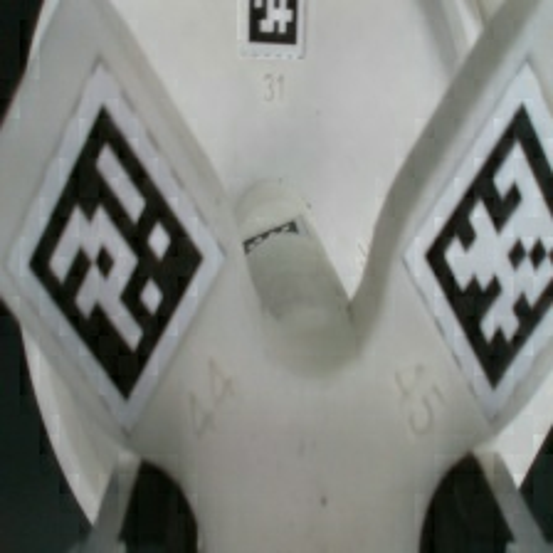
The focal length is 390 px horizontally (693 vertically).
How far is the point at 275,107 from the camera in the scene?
0.558 feet

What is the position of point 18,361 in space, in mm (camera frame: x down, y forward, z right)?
(23, 176, -118)

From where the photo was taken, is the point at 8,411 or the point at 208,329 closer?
the point at 208,329

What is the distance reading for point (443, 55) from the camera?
0.562 feet

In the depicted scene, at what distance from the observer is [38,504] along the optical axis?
188 millimetres

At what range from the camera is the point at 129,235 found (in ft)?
0.196

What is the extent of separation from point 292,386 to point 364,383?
12 millimetres

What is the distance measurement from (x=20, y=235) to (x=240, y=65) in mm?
119

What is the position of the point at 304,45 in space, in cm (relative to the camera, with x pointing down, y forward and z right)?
(-5.5, 16.7, 1.0)

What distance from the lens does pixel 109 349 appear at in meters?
0.063

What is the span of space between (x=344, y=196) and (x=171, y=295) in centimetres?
12.8

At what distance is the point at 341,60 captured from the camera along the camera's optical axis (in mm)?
170

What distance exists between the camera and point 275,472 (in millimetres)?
71

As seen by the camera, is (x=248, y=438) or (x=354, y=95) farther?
(x=354, y=95)

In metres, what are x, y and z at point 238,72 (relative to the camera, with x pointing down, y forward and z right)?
(-0.048, 0.166, -0.018)

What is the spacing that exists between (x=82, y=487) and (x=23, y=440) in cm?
3.1

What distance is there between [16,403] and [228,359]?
0.533 feet

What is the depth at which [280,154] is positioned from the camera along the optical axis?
6.84 inches

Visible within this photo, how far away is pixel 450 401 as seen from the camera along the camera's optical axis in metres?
0.067

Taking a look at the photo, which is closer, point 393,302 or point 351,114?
point 393,302

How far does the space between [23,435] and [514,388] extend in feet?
0.654
